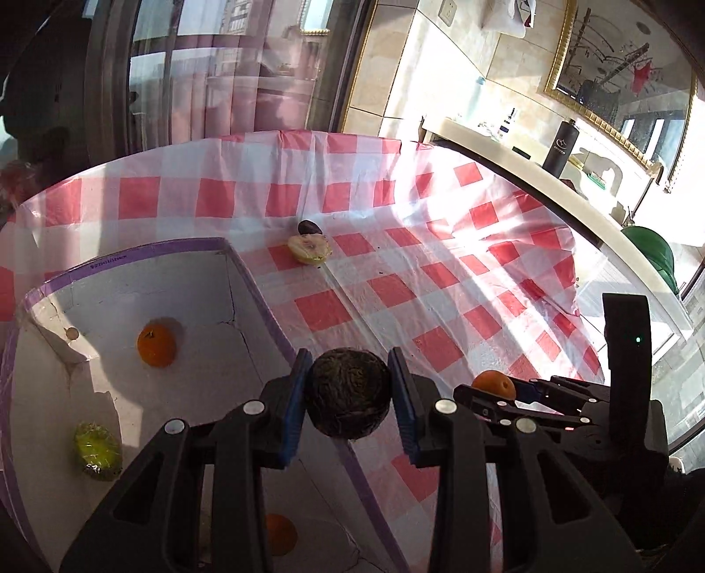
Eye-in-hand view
quick check: the spot at pixel [423, 353] or the purple-walled box @ [260, 303] closer to cam?
The purple-walled box @ [260, 303]
Report the depth value at the spot at pixel [312, 57]. (Unit: centimeters)
~47.9 centimetres
dist the spot at pixel [152, 179] to the purple-walled box @ [260, 303]? (Unit: centimeters)
~24.1 centimetres
Which is the closer of the two, the spot at pixel [152, 179] or the spot at pixel [301, 80]?
The spot at pixel [152, 179]
camera to the spot at pixel [350, 283] distance pls
(Unit: centimeters)
~38.5 centimetres
closest to cam between the spot at pixel [539, 138] and the spot at pixel [176, 388]?
The spot at pixel [176, 388]
